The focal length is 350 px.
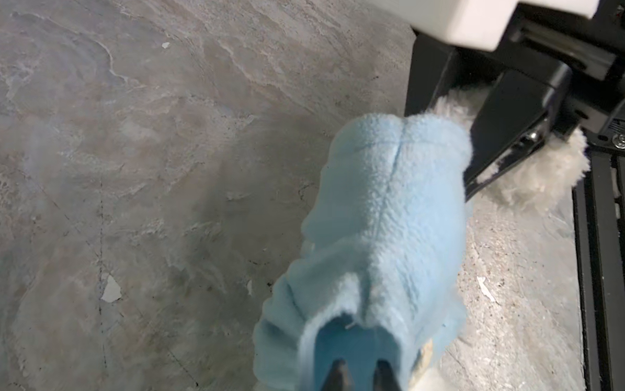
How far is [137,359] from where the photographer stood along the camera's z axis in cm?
30.3

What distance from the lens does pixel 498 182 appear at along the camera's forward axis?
0.181 metres

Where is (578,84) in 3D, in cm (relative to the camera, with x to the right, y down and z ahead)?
(11.0, -4.3, 13.0)

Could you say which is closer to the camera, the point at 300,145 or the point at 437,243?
the point at 437,243

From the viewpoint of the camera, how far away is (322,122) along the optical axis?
366 millimetres

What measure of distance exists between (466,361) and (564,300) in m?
0.104

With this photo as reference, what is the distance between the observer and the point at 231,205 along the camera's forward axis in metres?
0.341

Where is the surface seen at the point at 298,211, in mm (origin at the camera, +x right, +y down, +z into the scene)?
(-11, 13, 335)

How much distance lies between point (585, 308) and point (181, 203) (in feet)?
1.223

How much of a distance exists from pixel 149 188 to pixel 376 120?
0.286m

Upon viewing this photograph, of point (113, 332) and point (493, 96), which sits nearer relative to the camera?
point (493, 96)

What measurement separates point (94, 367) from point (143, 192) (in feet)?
0.444

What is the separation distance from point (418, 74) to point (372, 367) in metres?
0.113

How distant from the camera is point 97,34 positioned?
0.422 m

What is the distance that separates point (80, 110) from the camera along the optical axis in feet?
1.271

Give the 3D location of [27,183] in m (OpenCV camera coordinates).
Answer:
(-0.258, -0.012, 0.362)

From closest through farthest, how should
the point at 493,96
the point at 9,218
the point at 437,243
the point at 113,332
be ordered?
the point at 437,243
the point at 493,96
the point at 113,332
the point at 9,218

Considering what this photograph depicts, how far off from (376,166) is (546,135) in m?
0.100

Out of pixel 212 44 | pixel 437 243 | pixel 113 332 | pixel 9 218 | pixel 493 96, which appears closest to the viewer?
pixel 437 243

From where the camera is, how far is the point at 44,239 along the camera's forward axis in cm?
34.3

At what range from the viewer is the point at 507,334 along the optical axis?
28.6cm

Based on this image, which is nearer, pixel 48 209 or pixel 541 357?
pixel 541 357

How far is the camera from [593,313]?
28.4 cm
